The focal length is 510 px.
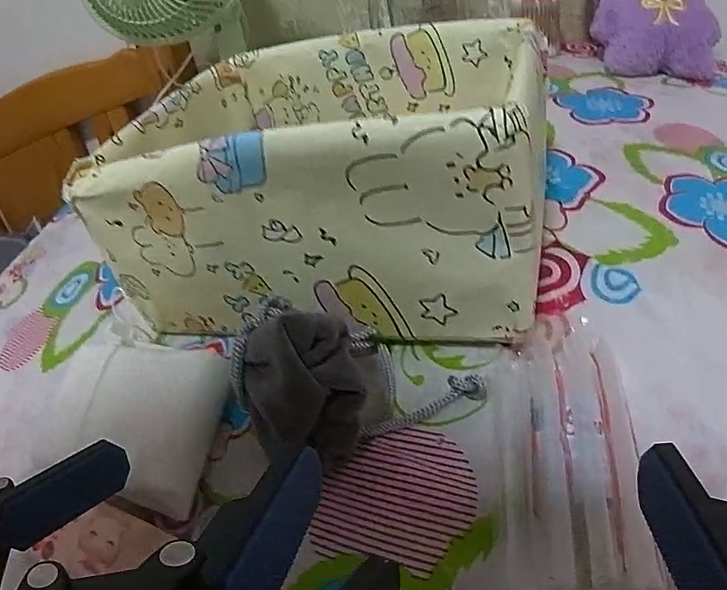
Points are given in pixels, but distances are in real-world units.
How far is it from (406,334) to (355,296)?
0.026m

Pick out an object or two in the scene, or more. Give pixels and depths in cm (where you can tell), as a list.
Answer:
- clear plastic packet (574, 478)
- grey drawstring pouch (309, 387): 15.1 cm
- white folded cloth (144, 421): 18.1 cm

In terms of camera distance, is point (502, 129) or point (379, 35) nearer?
point (502, 129)

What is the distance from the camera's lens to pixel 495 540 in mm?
138

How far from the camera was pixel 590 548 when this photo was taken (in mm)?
126

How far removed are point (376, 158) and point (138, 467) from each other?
138 millimetres

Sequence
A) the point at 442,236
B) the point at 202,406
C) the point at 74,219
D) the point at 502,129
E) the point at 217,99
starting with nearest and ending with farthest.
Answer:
1. the point at 502,129
2. the point at 442,236
3. the point at 202,406
4. the point at 217,99
5. the point at 74,219

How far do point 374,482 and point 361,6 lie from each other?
60.6cm

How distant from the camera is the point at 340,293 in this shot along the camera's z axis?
19.5 cm

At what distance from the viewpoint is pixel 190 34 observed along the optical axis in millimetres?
467

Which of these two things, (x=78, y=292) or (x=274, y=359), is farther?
(x=78, y=292)

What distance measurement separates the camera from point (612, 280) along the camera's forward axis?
20.8cm

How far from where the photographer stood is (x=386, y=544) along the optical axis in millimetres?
147

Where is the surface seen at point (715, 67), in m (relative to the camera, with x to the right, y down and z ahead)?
(0.335, -0.238, 0.381)

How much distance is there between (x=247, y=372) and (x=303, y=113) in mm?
192

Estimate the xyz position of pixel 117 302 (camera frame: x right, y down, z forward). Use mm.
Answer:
(-159, 3, 300)

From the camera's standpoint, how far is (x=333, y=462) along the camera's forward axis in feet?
0.571

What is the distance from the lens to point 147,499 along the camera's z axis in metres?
0.167
